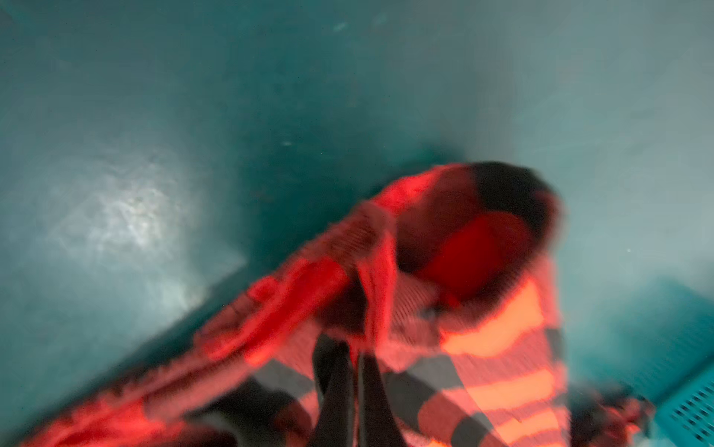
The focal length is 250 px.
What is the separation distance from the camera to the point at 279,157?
0.070 m

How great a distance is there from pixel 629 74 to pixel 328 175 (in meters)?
0.122

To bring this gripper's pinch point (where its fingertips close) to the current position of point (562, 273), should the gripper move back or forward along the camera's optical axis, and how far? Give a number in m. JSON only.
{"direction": "forward", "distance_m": 0.048}

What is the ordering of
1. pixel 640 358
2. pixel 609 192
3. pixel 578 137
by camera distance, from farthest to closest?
pixel 640 358 > pixel 609 192 > pixel 578 137

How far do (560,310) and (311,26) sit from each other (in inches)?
7.88

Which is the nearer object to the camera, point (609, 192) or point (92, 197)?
point (92, 197)

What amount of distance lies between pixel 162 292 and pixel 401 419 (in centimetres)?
10.1

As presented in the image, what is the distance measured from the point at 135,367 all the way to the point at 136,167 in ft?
0.220

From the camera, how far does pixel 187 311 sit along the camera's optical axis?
82 millimetres

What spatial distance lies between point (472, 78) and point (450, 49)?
12 millimetres

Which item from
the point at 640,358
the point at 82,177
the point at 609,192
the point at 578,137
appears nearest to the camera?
the point at 82,177

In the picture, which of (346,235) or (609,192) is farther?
(609,192)

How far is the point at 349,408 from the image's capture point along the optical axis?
2.66 inches

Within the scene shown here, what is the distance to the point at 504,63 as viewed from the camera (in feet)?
0.258

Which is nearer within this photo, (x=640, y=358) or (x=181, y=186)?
(x=181, y=186)

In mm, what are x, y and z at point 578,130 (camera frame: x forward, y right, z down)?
(100, 90, -33)

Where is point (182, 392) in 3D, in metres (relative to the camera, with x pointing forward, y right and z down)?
(0.076, -0.053, 0.050)

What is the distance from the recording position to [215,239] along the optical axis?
0.075 metres

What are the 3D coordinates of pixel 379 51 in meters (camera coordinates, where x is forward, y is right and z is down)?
(0.067, 0.007, -0.041)

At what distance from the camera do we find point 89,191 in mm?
61

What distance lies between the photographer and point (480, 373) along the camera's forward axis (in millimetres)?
103

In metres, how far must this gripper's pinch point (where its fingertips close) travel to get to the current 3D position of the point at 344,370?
0.016

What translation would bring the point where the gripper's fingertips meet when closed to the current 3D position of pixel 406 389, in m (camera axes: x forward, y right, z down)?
(0.007, 0.022, 0.014)

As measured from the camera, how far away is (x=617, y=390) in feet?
0.935

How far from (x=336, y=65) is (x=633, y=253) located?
0.695ft

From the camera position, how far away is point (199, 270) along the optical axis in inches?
3.05

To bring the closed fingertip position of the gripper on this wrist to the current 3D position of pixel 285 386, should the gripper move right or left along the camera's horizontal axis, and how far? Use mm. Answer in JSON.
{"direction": "left", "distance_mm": 27}
